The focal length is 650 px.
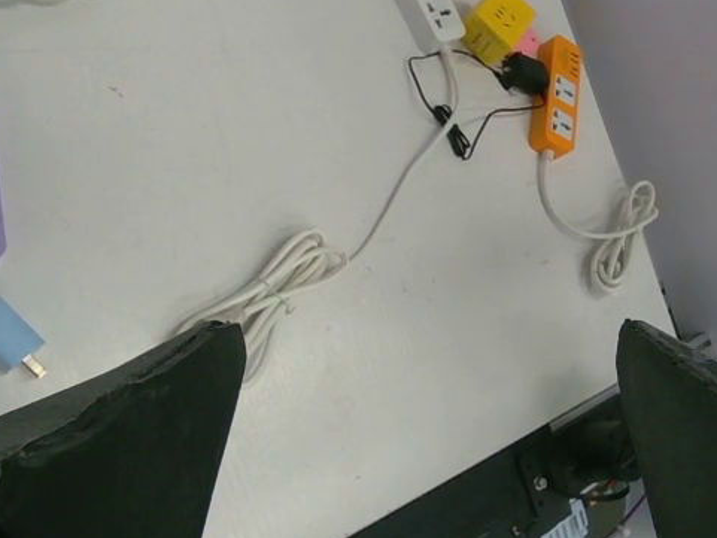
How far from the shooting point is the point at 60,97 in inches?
20.12

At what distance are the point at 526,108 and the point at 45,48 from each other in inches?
20.15

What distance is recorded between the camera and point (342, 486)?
553 mm

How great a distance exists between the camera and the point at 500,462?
639mm

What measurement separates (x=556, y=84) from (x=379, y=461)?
490 millimetres

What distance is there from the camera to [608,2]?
87.0 centimetres

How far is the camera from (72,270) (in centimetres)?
49.1

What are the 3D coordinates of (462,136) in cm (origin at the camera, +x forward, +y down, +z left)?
(70.1, -14.6, -11.6)

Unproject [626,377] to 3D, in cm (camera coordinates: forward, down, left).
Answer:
(13.5, 2.4, -5.8)

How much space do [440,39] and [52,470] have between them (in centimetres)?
67.4

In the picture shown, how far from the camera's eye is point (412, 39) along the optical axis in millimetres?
700

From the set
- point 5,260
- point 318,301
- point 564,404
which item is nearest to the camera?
point 5,260

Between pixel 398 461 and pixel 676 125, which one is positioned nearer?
pixel 398 461

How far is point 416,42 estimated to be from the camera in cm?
70.2

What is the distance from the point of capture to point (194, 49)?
57.2cm

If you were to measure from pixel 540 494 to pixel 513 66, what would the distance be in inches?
19.04

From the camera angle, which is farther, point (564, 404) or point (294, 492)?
point (564, 404)

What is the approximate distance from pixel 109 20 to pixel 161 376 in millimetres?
510

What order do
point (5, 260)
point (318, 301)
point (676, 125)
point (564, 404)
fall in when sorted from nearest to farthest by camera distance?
point (5, 260), point (318, 301), point (564, 404), point (676, 125)

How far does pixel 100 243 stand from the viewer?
1.654 ft

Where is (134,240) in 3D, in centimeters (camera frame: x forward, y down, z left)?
(51.6, -2.2, 16.9)

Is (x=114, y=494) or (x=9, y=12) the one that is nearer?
(x=114, y=494)

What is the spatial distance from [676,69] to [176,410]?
0.883 m
